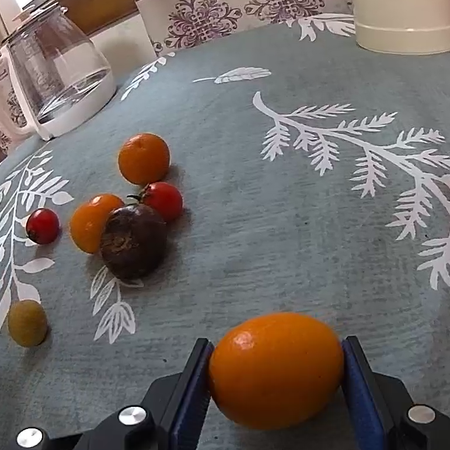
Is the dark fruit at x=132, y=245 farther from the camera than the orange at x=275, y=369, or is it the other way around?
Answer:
the dark fruit
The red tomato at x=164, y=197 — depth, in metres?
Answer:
0.208 metres
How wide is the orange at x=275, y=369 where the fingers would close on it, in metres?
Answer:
0.041 metres
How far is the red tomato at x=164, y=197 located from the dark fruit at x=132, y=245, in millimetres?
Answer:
40 millimetres
